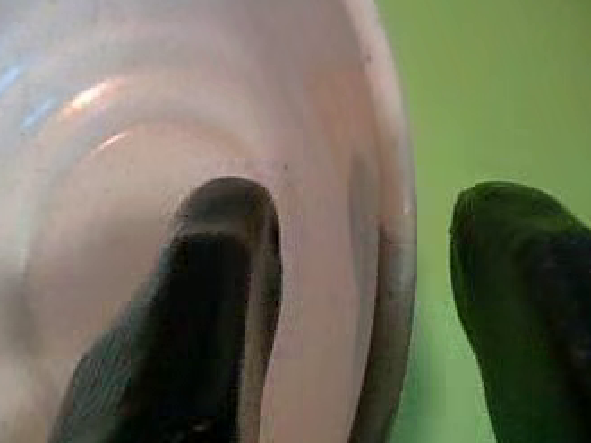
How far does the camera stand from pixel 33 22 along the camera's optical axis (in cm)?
16.0

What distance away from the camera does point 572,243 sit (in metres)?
0.075

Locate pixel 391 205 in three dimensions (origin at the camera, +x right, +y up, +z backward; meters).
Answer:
(0.011, 0.002, -0.084)

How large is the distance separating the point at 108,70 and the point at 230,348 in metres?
0.109

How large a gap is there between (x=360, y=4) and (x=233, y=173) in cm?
6.5

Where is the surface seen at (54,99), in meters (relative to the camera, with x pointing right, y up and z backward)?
(-0.055, 0.028, -0.167)

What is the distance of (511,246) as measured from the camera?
8.0 centimetres

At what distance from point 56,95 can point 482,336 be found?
11.9 cm

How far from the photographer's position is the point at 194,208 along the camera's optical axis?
9.0 centimetres

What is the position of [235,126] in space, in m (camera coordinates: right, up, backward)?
(-0.012, 0.019, -0.147)

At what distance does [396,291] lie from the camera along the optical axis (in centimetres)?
8.1

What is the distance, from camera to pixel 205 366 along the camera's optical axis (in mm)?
66

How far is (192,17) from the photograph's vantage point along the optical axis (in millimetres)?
144

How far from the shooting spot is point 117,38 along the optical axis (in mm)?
156

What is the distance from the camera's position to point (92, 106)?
0.541 ft

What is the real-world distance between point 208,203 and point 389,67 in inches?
1.08
